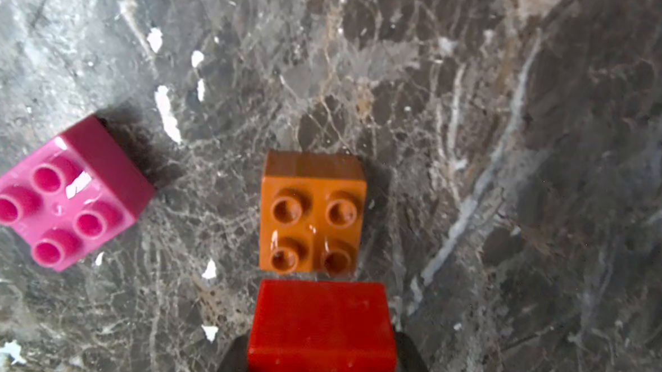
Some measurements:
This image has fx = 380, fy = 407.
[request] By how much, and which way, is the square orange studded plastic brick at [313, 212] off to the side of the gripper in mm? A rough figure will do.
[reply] Left by 1 mm.
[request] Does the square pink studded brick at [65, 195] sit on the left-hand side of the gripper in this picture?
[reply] Yep.
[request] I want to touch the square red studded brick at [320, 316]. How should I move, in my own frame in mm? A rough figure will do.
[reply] Right by 1 mm; up by 15 mm; back by 2 mm.
